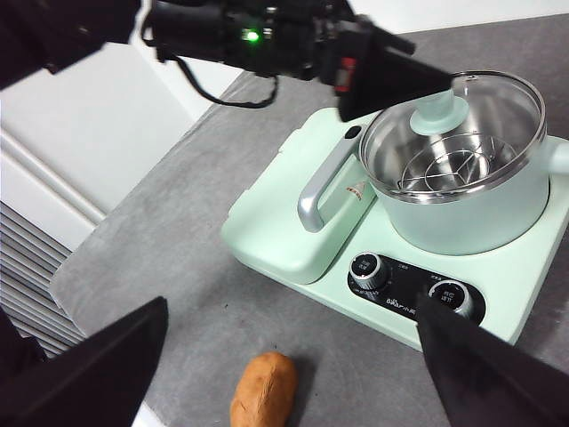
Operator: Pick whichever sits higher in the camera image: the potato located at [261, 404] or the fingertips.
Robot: The fingertips
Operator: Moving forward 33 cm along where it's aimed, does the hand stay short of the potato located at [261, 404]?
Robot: No
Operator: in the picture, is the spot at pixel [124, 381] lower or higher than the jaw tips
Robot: Lower
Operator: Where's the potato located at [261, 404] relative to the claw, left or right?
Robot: left
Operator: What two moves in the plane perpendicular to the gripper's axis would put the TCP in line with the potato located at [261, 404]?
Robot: Left 2.9 cm, down 24.1 cm
